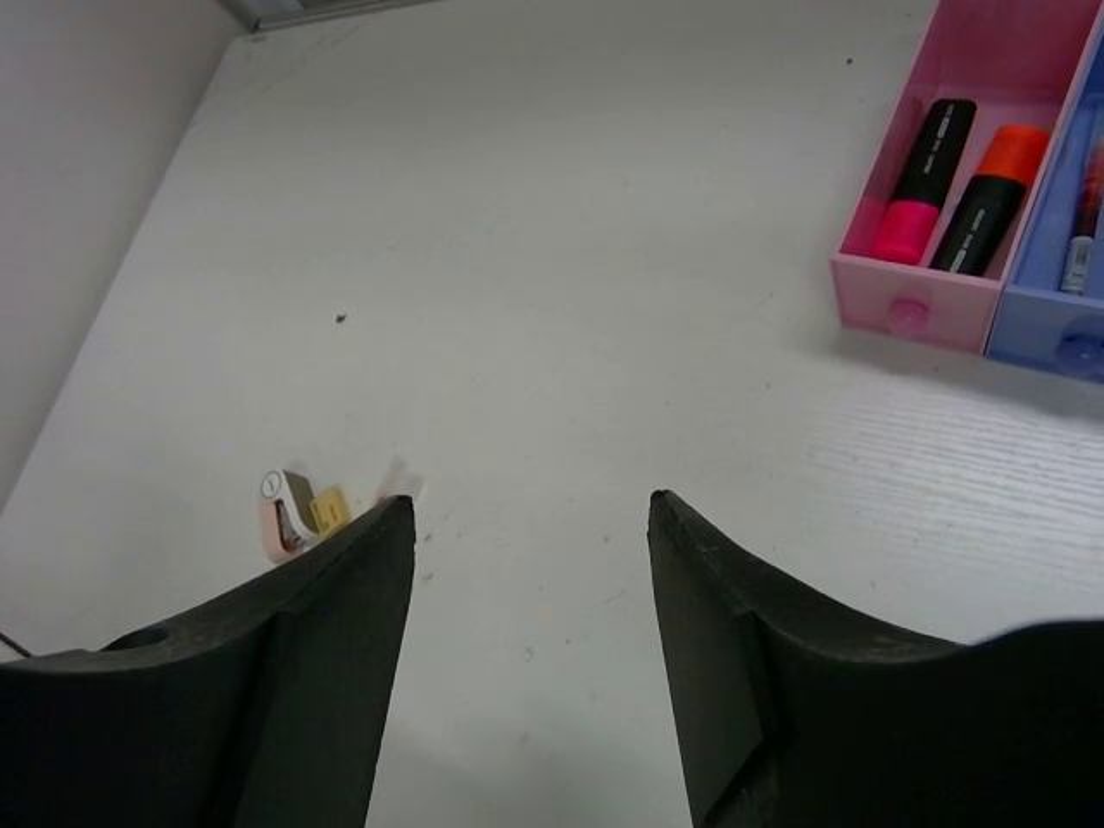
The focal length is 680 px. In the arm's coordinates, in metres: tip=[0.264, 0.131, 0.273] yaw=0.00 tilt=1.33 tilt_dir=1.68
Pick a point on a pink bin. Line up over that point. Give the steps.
Pink bin: at (1009, 56)
Where the gripper would land: (749, 634)
Gap right in the picture ≈ 0.184 m
Gap up in the picture ≈ 0.279 m
Picture right, in the arm's axes = (cos(yaw), sin(yaw)) = (cos(0.00), sin(0.00)) = (1.000, 0.000)
Picture up, in the arm's axes = (-sin(yaw), cos(yaw)) = (0.000, 1.000)
Move = gap right * picture right + gap up * picture up = 0.184 * (1.000, 0.000) + 0.279 * (0.000, 1.000) = (0.184, 0.279) m
Goal = tip + move = (0.264, 0.131) + (0.184, 0.279) = (0.448, 0.410) m
Distance to move = sqrt(0.184^2 + 0.279^2) = 0.334 m
Lined up before the move (within 0.02 m)? 0.334 >= 0.02, so no
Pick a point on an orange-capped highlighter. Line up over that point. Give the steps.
Orange-capped highlighter: at (997, 188)
Where the gripper would land: (749, 634)
Gap right in the picture ≈ 0.162 m
Gap up in the picture ≈ 0.209 m
Picture right, in the arm's axes = (cos(yaw), sin(yaw)) = (cos(0.00), sin(0.00)) = (1.000, 0.000)
Picture up, in the arm's axes = (-sin(yaw), cos(yaw)) = (0.000, 1.000)
Move = gap right * picture right + gap up * picture up = 0.162 * (1.000, 0.000) + 0.209 * (0.000, 1.000) = (0.162, 0.209) m
Goal = tip + move = (0.264, 0.131) + (0.162, 0.209) = (0.426, 0.340) m
Distance to move = sqrt(0.162^2 + 0.209^2) = 0.264 m
Lined up before the move (within 0.02 m)? 0.264 >= 0.02, so no
